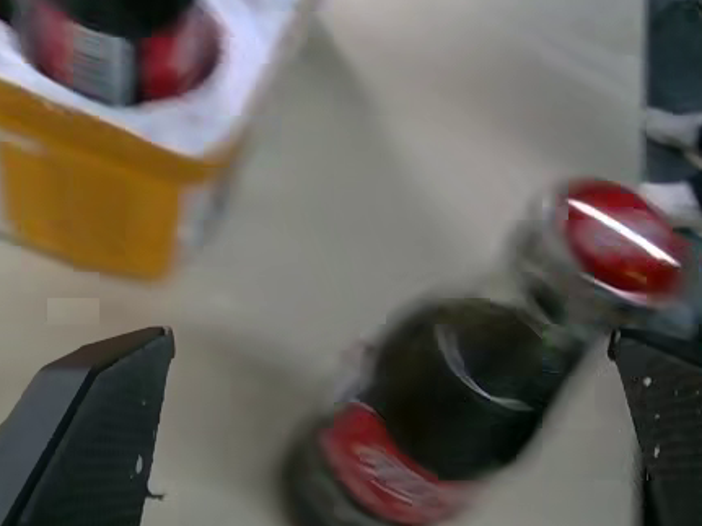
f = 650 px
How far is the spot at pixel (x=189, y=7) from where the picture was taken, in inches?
That's 7.7 in.
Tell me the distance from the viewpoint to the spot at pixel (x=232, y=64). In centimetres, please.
Around 20.7 cm.
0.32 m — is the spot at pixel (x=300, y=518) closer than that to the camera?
Yes.
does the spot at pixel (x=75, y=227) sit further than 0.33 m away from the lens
No.
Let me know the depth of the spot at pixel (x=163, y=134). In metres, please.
Its depth is about 0.184 m.
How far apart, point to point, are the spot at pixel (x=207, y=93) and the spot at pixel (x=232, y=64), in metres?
About 0.016 m, straight-line.
